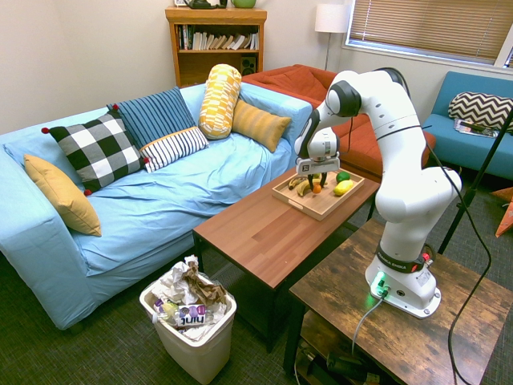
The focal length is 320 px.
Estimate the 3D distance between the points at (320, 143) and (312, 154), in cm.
5.3
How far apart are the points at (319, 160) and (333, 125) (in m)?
0.289
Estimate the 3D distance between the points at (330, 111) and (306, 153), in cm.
22.0
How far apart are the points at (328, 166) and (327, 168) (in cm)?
0.8
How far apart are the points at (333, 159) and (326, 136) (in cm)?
18.2
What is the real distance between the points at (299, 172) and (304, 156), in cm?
18.2
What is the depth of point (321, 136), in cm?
127.0
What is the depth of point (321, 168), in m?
1.450
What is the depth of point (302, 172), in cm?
144.4
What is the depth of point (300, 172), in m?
1.443
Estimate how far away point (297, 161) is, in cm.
142.6
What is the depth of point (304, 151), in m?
1.253
